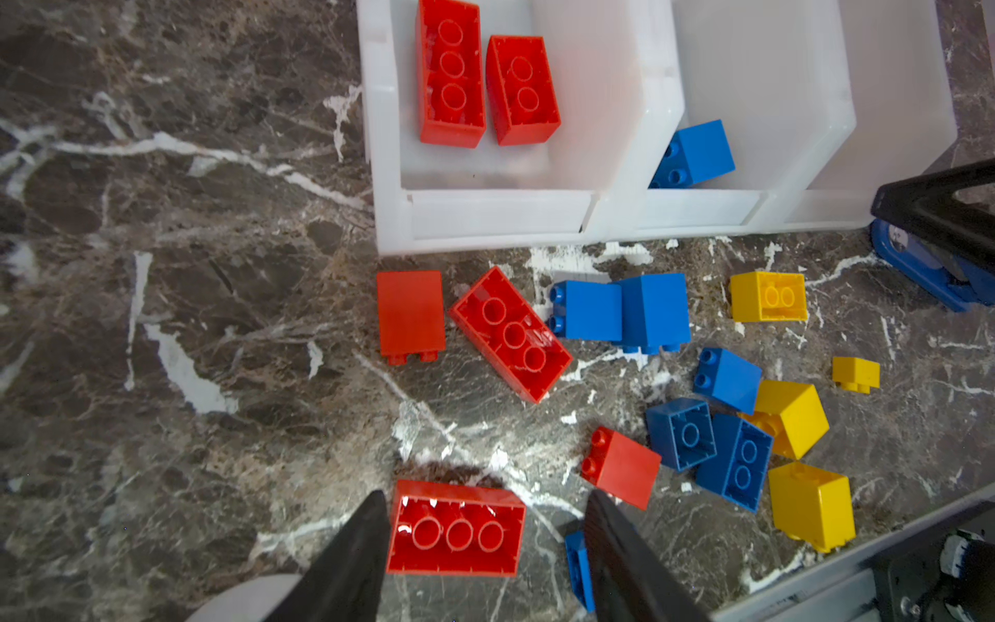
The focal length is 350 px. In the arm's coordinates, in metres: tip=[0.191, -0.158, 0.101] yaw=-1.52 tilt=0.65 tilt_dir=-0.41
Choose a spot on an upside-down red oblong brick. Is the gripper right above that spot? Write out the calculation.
Upside-down red oblong brick: at (455, 530)
Where the gripper would land: (422, 433)
Offset right in the image ≈ 0.013 m
Offset up in the image ≈ -0.040 m
Image right, in the arm's axes = (cos(yaw), sin(yaw)) = (cos(-1.52), sin(-1.52)) = (0.051, -0.999)
Image up, in the arm's axes = (-sin(yaw), cos(yaw)) = (0.999, 0.051)
Move = offset right × image right + offset up × image up = 0.013 × (0.051, -0.999) + (-0.040) × (0.999, 0.051) = (-0.039, -0.015) m
Goal = tip + move = (0.191, -0.158) + (-0.039, -0.015) = (0.152, -0.173) m
Distance to move = √((-0.039)² + (-0.015)²) = 0.042 m
Lined up (within 0.02 m)? 0.042 ≥ 0.02, so no
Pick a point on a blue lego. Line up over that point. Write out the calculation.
Blue lego: at (695, 153)
Where the gripper would land: (422, 433)
Offset right in the image ≈ 0.157 m
Offset up in the image ≈ 0.150 m
Image right, in the arm's axes = (cos(yaw), sin(yaw)) = (cos(-1.52), sin(-1.52)) = (0.051, -0.999)
Image up, in the arm's axes = (-sin(yaw), cos(yaw)) = (0.999, 0.051)
Move = offset right × image right + offset up × image up = 0.157 × (0.051, -0.999) + 0.150 × (0.999, 0.051) = (0.158, -0.149) m
Goal = tip + move = (0.191, -0.158) + (0.158, -0.149) = (0.349, -0.307) m
Distance to move = √(0.158² + (-0.149)²) = 0.217 m
Lined up to begin with (within 0.02 m)? 0.217 ≥ 0.02, so no
